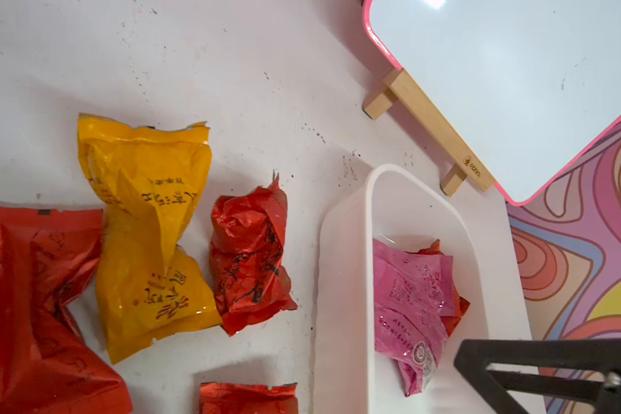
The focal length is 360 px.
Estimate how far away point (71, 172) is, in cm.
18.3
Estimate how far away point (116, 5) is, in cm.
22.4
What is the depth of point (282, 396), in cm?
20.5
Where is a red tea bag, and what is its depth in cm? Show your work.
Pixel: (246, 246)
Endpoints: (245, 195), (257, 322)
Size in the image = √((257 − 245)² + (322 − 195)²) = 128 px
True size ≈ 6.9 cm
Distance from the camera = focal length × true size / size in the image = 360 × 6.9 / 128 = 19.4 cm
